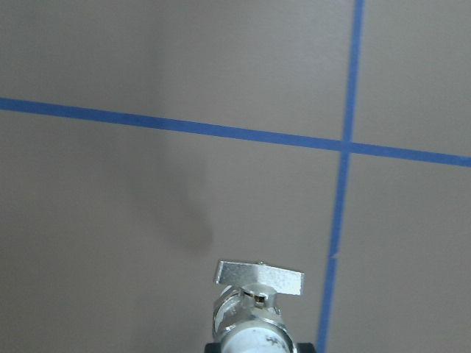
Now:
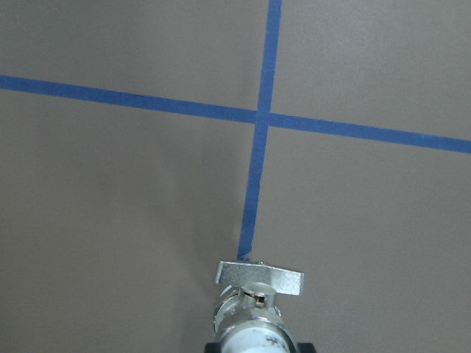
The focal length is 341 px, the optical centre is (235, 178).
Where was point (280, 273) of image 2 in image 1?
moved
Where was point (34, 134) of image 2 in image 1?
[201, 167]
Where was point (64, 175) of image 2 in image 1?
[225, 199]
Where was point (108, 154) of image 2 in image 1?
[258, 181]
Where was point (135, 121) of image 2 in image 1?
[278, 154]
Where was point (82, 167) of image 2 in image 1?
[239, 192]
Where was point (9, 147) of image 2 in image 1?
[181, 178]
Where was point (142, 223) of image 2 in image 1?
[286, 233]
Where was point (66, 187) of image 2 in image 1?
[227, 208]
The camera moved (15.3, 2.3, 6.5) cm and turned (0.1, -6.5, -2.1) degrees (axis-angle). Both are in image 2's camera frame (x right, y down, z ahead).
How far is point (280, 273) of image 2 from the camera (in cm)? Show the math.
In image 1: it moved, so can't triangulate
Estimated depth ≈ 21.1 cm
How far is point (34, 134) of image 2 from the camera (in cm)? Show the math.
In image 1: (201, 167)
Lens distortion: small
With the camera's turn undone = (201, 167) rotated by (-0.1, 6.5, 2.1) degrees = (240, 167)
Disparity in x = 240 - 34 = 206 px
Pixels from centre = 240 - 235 = 5 px
Depth = (focal length · move right - pixels from centre · move ahead) / disparity = (341 · 15.3 - 5 · 6.5) / 206 = (5217.3 - 32.5) / 206 = 5184.8 / 206 = 25.2 cm
